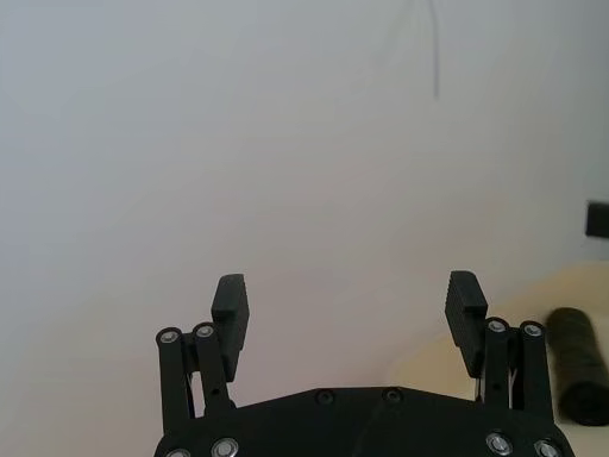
please estimate depth for the surface at (244, 237)
(in inches)
Answer:
15.5 inches
please estimate depth for the surface at (484, 286)
(in inches)
Answer:
22.1 inches
please estimate depth for the surface at (70, 44)
(in inches)
Answer:
11.9 inches
